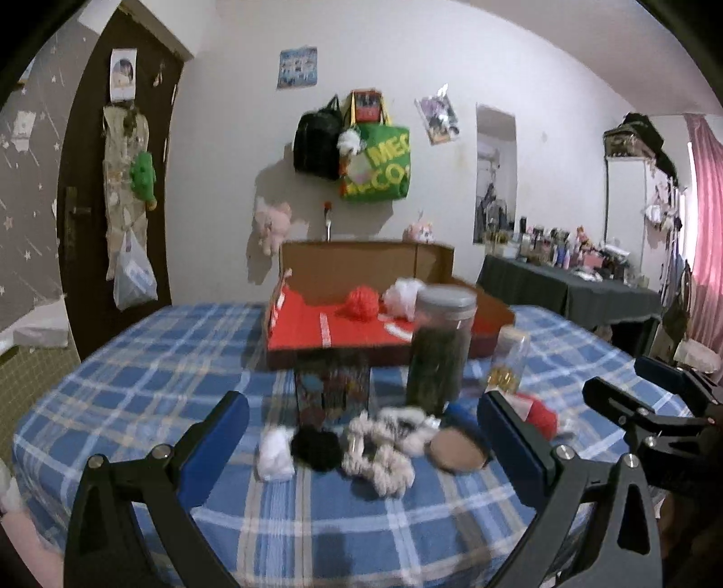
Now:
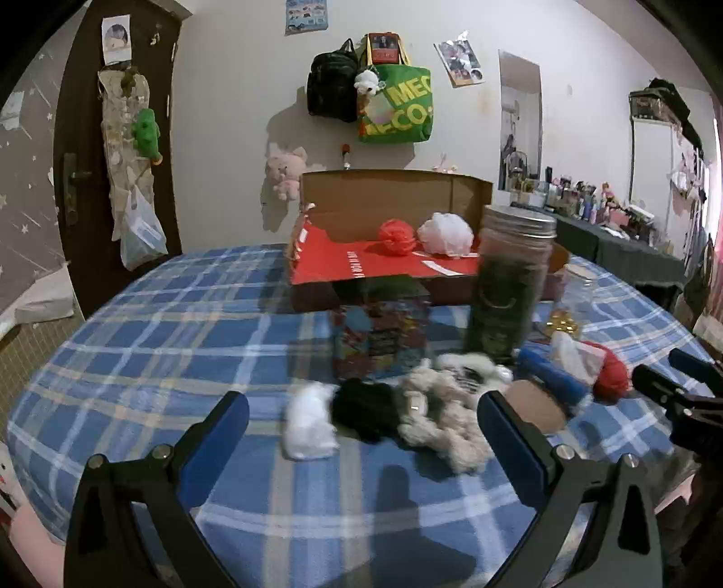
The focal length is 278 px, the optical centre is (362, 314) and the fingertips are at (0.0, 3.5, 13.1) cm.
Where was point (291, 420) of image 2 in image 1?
[263, 452]
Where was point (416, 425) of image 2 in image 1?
[353, 460]
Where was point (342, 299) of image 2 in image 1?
[302, 365]
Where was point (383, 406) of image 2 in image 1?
[330, 446]
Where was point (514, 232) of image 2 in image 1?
[441, 311]
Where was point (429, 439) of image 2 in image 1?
[360, 471]
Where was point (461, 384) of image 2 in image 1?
[394, 431]
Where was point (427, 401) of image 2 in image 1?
[364, 444]
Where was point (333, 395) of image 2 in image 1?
[292, 437]
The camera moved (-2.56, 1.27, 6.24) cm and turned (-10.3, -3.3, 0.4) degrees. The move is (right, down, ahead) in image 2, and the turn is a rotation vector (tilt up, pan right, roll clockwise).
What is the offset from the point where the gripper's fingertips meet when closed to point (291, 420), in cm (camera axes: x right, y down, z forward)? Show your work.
Match in image 1: (263, 452)
Lens distortion: too large to triangulate
Depth ≈ 14.8 cm
Right of the camera ≈ -4.0 cm
Down from the camera ≈ 6.1 cm
Offset = (right, down, depth) − fingertips = (-4.0, 6.1, 14.8) − (0.0, 3.5, 13.1) = (-4.0, 2.6, 1.7) cm
Would the fingertips close on that exact spot? no
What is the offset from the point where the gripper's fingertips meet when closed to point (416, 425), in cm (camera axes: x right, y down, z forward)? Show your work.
Match in image 1: (353, 460)
Lens distortion: too large to triangulate
Depth ≈ 14.9 cm
Right of the camera ≈ 3.2 cm
Down from the camera ≈ 6.4 cm
Offset = (right, down, depth) − fingertips = (3.2, 6.4, 14.9) − (0.0, 3.5, 13.1) = (3.2, 2.9, 1.8) cm
Would the fingertips close on that exact spot? no
